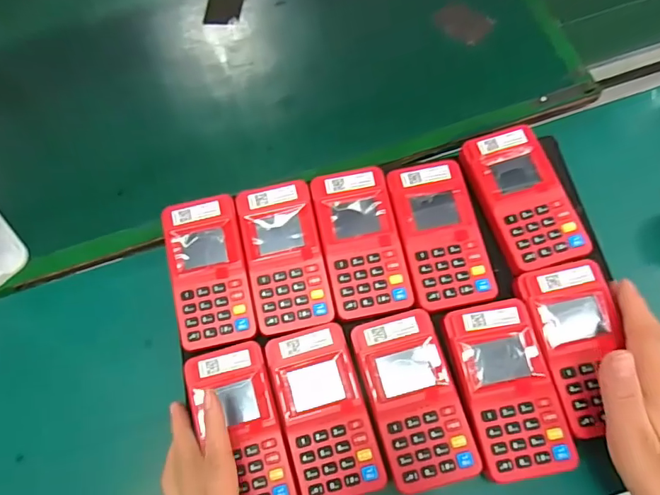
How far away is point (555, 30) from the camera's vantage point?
46.8cm

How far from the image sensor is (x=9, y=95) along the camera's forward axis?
0.60 metres

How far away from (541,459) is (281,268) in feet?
0.75

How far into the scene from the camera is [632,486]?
283mm

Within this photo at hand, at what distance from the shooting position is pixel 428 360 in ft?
1.12

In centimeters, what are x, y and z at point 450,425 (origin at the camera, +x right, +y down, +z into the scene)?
(8.4, 12.5, 32.5)

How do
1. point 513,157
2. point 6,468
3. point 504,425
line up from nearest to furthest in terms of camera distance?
1. point 504,425
2. point 513,157
3. point 6,468

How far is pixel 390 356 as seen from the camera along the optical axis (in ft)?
1.13

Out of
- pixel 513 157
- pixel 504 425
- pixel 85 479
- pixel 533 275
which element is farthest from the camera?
pixel 85 479

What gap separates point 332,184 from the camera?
39.1 centimetres

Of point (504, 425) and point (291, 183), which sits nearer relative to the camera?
point (504, 425)

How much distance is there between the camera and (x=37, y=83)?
0.62 metres

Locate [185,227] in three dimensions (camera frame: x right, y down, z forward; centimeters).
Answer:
(-12.0, -1.6, 38.3)

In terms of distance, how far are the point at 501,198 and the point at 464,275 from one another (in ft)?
0.23

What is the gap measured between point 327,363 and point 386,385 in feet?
0.15

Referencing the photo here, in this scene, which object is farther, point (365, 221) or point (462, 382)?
point (365, 221)

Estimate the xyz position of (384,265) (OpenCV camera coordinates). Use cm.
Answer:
(4.2, 1.5, 37.2)

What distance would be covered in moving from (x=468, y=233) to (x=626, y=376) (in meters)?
0.14

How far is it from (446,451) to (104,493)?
456 mm

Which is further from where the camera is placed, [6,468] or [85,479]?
[85,479]

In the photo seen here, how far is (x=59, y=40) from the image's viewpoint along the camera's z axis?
2.080ft

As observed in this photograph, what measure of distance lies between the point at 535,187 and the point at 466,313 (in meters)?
0.12

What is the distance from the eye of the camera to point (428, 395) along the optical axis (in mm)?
333
